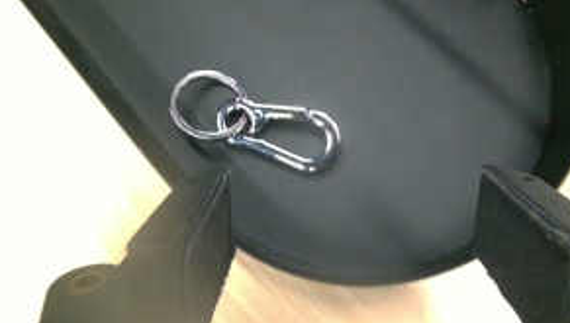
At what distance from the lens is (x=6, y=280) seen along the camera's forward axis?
171 mm

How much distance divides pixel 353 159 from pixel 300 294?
0.054m

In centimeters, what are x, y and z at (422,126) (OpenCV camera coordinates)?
(5.3, -1.4, 16.2)

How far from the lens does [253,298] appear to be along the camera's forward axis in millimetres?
158

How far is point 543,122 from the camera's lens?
15.5cm

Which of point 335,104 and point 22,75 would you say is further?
point 22,75

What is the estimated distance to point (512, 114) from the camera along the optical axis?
15.7 centimetres

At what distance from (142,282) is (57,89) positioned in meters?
0.145

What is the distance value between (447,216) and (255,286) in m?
0.076

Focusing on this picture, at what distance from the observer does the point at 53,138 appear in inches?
7.12

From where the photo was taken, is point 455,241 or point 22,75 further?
point 22,75

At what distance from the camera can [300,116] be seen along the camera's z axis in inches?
6.57

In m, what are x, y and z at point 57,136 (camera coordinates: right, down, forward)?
(-0.092, -0.010, 0.181)

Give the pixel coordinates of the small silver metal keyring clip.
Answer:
(259, 132)

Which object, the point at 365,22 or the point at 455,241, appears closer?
the point at 455,241

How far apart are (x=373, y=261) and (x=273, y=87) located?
7.8cm

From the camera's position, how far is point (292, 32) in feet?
0.577

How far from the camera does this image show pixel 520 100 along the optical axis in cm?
15.8
